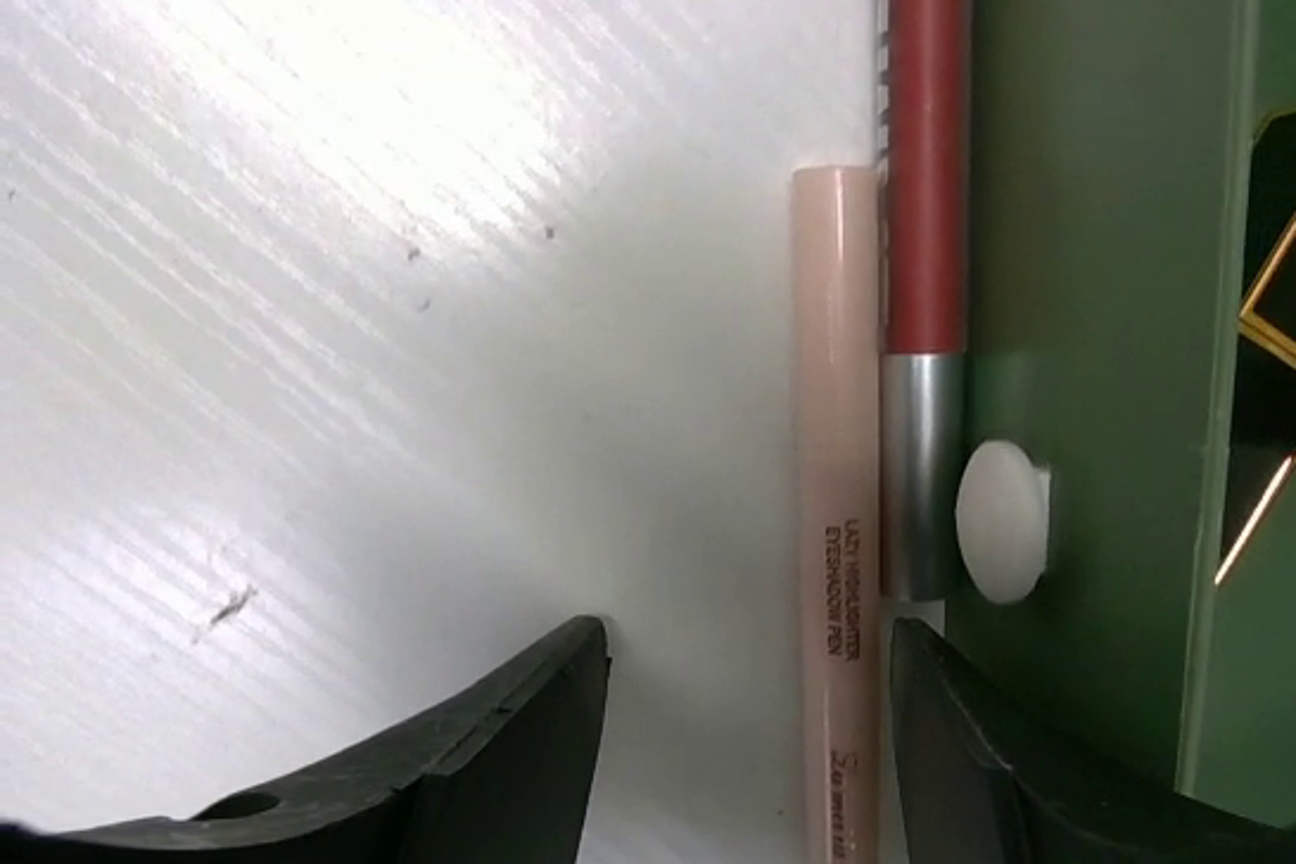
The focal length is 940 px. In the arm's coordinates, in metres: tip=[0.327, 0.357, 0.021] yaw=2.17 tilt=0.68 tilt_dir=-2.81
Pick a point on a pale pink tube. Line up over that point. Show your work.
Pale pink tube: at (839, 670)
Where the gripper would land: (738, 627)
Offset right in the image ≈ 0.015 m
Offset up in the image ≈ -0.005 m
Image right, in the arm's axes = (cos(yaw), sin(yaw)) = (cos(2.17), sin(2.17)) = (-0.564, 0.826)
Image up, in the arm's axes = (-sin(yaw), cos(yaw)) = (-0.826, -0.564)
Move = offset right * image right + offset up * image up = 0.015 * (-0.564, 0.826) + (-0.005) * (-0.826, -0.564) = (-0.004, 0.015) m
Goal = tip + move = (0.327, 0.357) + (-0.004, 0.015) = (0.323, 0.372) m
Distance to move = sqrt((-0.004)^2 + 0.015^2) = 0.016 m
Lined up already (within 0.02 m)? 0.016 < 0.02, so yes
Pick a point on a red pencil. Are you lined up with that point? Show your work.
Red pencil: at (924, 148)
Where the gripper would land: (738, 627)
Offset right in the image ≈ 0.025 m
Offset up in the image ≈ 0.074 m
Image right, in the arm's axes = (cos(yaw), sin(yaw)) = (cos(2.17), sin(2.17)) = (-0.564, 0.826)
Image up, in the arm's axes = (-sin(yaw), cos(yaw)) = (-0.826, -0.564)
Move = offset right * image right + offset up * image up = 0.025 * (-0.564, 0.826) + 0.074 * (-0.826, -0.564) = (-0.075, -0.021) m
Goal = tip + move = (0.327, 0.357) + (-0.075, -0.021) = (0.252, 0.336) m
Distance to move = sqrt((-0.075)^2 + (-0.021)^2) = 0.078 m
Lined up (within 0.02 m)? 0.078 >= 0.02, so no
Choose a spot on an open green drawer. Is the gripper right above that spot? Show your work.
Open green drawer: at (1116, 314)
Where the gripper would land: (738, 627)
Offset right in the image ≈ 0.034 m
Offset up in the image ≈ 0.051 m
Image right, in the arm's axes = (cos(yaw), sin(yaw)) = (cos(2.17), sin(2.17)) = (-0.564, 0.826)
Image up, in the arm's axes = (-sin(yaw), cos(yaw)) = (-0.826, -0.564)
Move = offset right * image right + offset up * image up = 0.034 * (-0.564, 0.826) + 0.051 * (-0.826, -0.564) = (-0.061, -0.001) m
Goal = tip + move = (0.327, 0.357) + (-0.061, -0.001) = (0.266, 0.356) m
Distance to move = sqrt((-0.061)^2 + (-0.001)^2) = 0.061 m
Lined up (within 0.02 m)? 0.061 >= 0.02, so no
